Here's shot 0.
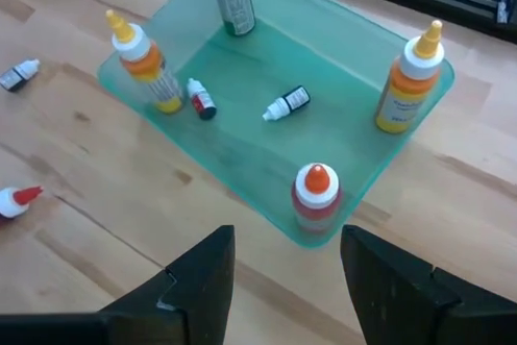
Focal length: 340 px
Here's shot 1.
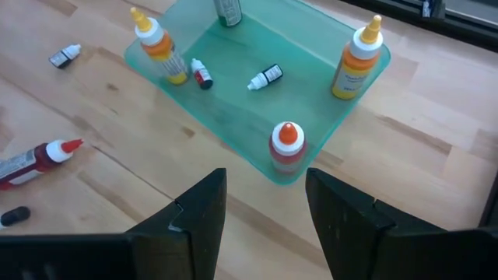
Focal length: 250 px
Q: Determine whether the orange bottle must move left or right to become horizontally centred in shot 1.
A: left
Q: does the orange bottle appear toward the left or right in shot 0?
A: right
